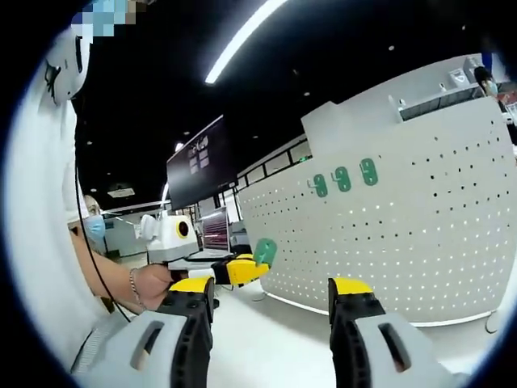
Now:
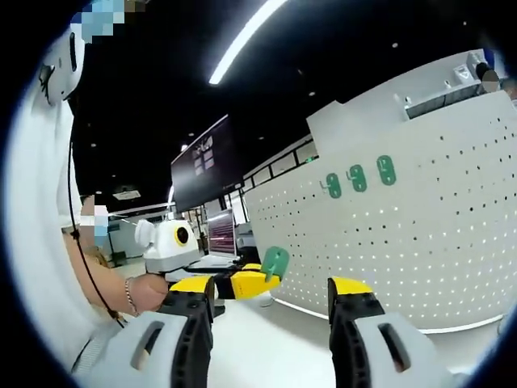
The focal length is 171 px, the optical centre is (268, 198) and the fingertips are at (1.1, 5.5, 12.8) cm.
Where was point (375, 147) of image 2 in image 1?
[365, 148]
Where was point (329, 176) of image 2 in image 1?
[316, 177]
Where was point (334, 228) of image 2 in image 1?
[321, 225]
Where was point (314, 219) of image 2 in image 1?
[303, 216]
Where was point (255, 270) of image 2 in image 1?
[248, 258]
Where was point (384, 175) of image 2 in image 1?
[367, 176]
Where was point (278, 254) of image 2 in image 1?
[268, 245]
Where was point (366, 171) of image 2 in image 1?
[350, 173]
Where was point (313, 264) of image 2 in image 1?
[302, 259]
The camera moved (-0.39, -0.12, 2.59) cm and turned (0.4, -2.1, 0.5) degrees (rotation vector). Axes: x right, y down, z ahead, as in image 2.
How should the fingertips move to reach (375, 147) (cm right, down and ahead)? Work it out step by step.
In image 1: (365, 148)
Lens distortion: too large to triangulate
Estimated depth: about 21.7 cm
Right of the camera: about 16.4 cm
Down from the camera: about -7.9 cm
Offset = (right, down, depth) - fingertips = (16.4, -7.9, 21.7) - (1.1, 5.5, 12.8) = (15.3, -13.4, 8.9) cm
Between the fingers? no
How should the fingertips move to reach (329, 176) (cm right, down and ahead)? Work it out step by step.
In image 1: (316, 177)
Lens distortion: small
With the camera's turn undone = (316, 177) rotated by (-0.4, 2.1, -0.5) degrees = (323, 178)
Parallax in x = 323 - 329 = -6 px, too small to triangulate
Estimated depth: about 29.6 cm
Right of the camera: about 11.1 cm
Down from the camera: about -4.0 cm
Offset = (right, down, depth) - fingertips = (11.1, -4.0, 29.6) - (1.1, 5.5, 12.8) = (10.0, -9.5, 16.8) cm
Between the fingers? no
